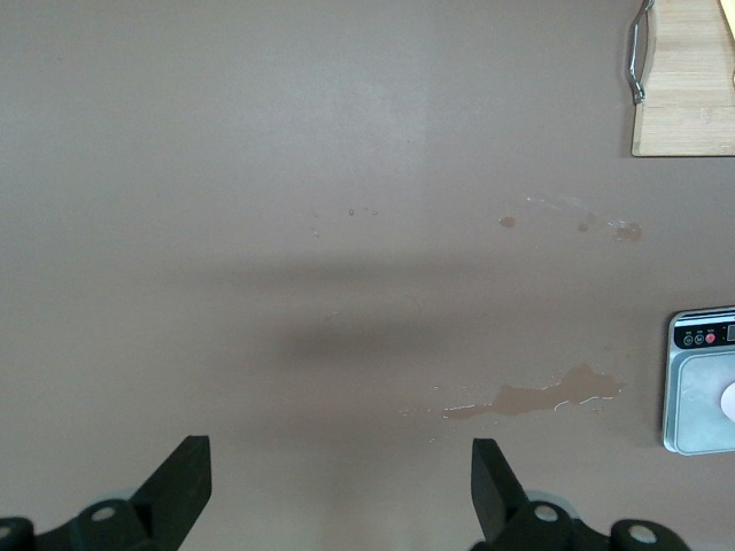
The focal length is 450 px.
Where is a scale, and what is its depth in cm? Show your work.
Position in the image: (701, 366)
Edges: (698, 310), (698, 454)
Apparent span = 454 - 310 = 144 px
Actual span ≈ 19.7 cm
Depth = focal length × actual span / apparent span = 450 × 19.7 / 144 = 61.6 cm
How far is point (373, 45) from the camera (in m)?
0.49
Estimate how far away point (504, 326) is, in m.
0.58
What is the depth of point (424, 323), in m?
0.57
